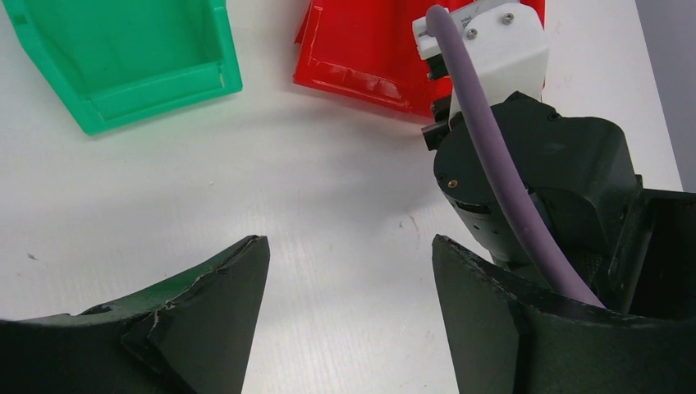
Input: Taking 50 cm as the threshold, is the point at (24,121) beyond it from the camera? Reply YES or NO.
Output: NO
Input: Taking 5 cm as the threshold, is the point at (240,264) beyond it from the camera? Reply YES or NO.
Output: YES
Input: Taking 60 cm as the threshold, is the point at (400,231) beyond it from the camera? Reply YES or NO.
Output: NO
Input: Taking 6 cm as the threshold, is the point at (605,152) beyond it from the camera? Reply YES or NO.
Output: YES
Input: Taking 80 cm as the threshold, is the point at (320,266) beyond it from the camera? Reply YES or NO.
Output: NO
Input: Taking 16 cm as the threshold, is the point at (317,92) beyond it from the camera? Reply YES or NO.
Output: YES
